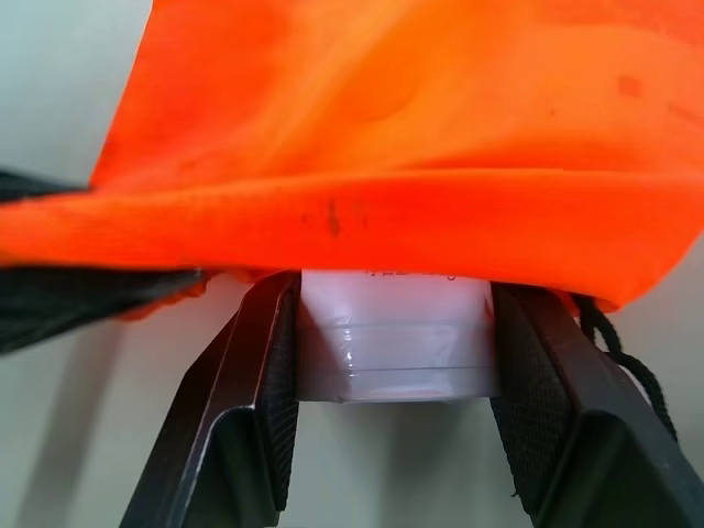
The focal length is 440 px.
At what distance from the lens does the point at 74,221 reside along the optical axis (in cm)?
6.6

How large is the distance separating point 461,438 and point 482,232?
4.5 cm

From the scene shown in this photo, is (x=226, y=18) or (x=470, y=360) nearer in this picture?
(x=470, y=360)

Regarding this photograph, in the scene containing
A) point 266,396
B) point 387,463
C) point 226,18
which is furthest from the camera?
point 226,18

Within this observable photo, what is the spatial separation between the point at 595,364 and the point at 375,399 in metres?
0.033

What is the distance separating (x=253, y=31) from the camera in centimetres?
13.9

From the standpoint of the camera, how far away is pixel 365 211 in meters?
0.069

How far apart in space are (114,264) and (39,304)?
13mm

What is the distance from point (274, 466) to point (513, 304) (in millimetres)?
47

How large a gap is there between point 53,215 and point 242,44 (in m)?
0.096

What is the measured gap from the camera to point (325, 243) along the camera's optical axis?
7.1 cm

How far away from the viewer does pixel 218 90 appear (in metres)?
0.130

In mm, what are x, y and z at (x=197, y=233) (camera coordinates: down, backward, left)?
(-5, -67, 23)

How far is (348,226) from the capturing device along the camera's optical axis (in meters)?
0.070

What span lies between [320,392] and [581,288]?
4.9cm

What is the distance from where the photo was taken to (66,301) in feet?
0.224

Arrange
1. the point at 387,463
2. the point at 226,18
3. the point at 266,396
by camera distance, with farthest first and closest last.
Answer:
1. the point at 226,18
2. the point at 387,463
3. the point at 266,396

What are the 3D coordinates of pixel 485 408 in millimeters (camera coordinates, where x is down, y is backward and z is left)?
(30, -91, -29)

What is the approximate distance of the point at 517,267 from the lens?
74 mm

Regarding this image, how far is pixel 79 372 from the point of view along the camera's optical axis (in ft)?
0.386

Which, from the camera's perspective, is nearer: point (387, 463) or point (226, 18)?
point (387, 463)

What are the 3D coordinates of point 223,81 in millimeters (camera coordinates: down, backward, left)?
(-55, -131, 37)
